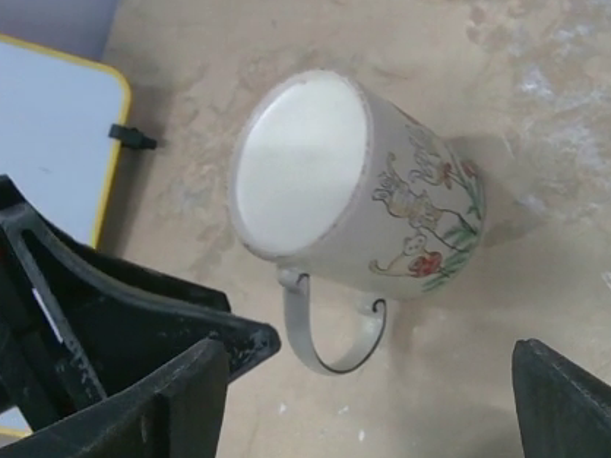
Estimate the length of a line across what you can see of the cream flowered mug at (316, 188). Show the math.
Real size ≈ 13.2 cm
Opposite edges: (250, 118), (418, 295)
Size in the image = √((418 - 250)² + (295 - 118)²) = 244 px
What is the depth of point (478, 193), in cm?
36.1
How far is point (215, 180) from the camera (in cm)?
53.2
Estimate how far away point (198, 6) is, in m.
0.60
